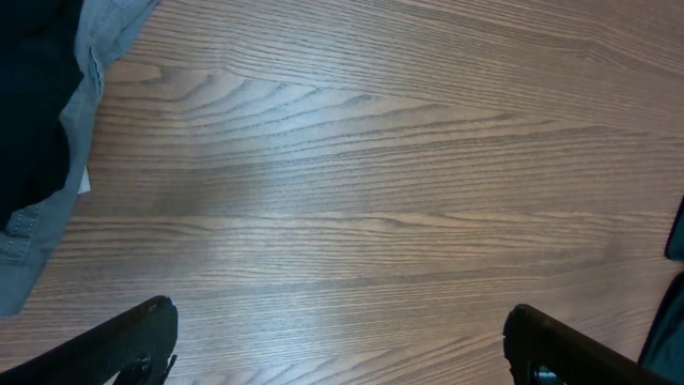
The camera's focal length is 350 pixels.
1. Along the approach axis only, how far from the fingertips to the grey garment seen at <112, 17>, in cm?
approximately 16.8 cm
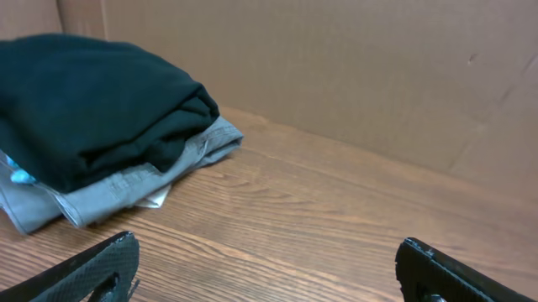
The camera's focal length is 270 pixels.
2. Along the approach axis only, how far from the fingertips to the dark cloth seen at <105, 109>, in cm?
approximately 17.6 cm
